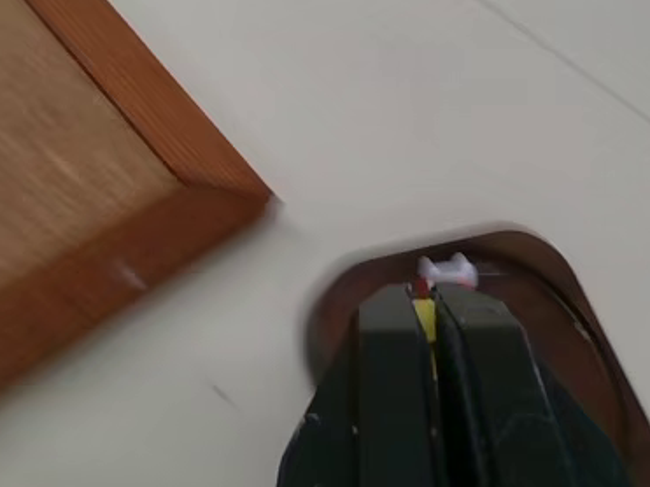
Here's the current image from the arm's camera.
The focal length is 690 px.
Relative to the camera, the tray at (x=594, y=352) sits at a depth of 194 millimetres.
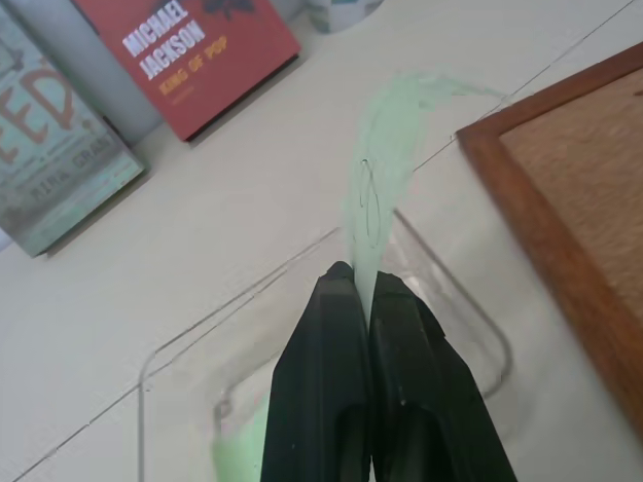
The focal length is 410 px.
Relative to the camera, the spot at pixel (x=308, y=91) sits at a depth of 400 millimetres.
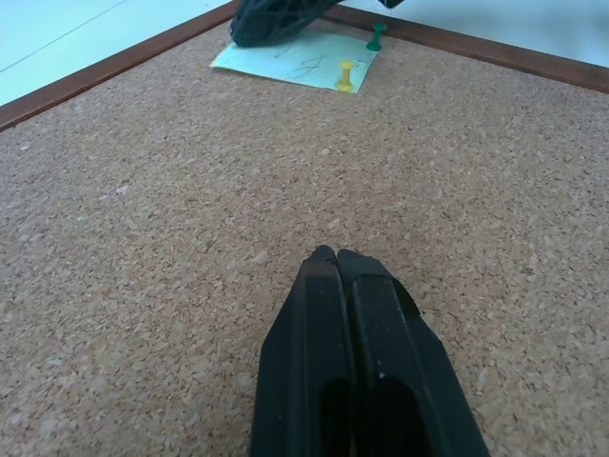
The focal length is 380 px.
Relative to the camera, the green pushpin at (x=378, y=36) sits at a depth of 188 millimetres.
